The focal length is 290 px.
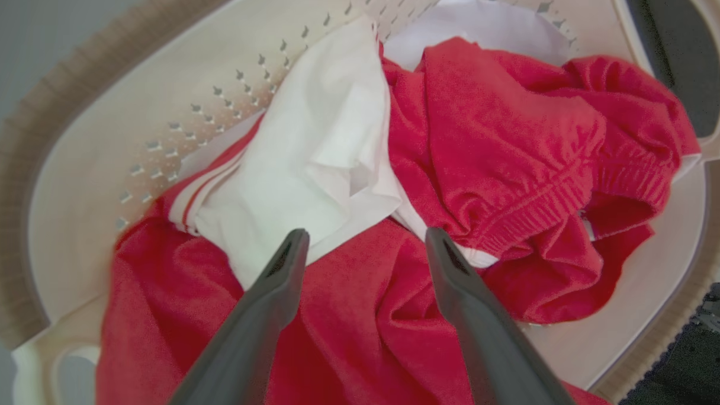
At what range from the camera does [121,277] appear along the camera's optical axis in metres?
0.14

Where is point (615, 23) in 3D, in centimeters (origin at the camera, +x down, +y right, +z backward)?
(-8.7, 12.4, -13.4)

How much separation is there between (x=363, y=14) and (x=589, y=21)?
114 millimetres

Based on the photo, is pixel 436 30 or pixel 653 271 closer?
pixel 653 271

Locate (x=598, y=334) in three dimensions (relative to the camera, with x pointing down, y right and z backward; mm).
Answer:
(72, 130, -149)

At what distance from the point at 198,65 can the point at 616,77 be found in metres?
0.20

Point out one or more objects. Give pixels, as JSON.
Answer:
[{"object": "white cloth", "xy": [314, 148]}, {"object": "red clothing", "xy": [504, 142]}]

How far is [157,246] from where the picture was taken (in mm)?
155

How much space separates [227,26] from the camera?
11.3cm

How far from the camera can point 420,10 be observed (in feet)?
0.58

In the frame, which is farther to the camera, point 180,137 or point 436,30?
point 436,30

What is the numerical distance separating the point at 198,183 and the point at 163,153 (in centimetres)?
2.2

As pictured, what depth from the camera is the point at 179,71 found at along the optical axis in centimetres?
11.4

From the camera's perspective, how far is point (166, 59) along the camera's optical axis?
0.348 ft

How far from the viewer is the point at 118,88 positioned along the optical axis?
0.330ft

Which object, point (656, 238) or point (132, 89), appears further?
point (656, 238)

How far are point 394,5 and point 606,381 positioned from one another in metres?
0.23

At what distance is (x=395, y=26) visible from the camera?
17.9cm
